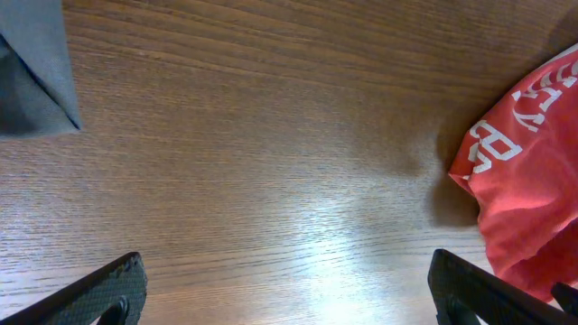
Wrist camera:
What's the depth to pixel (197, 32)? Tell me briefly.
Close to 16.3 cm.
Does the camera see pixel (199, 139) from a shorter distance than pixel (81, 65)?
no
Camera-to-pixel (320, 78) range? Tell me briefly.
Close to 19.5 cm.
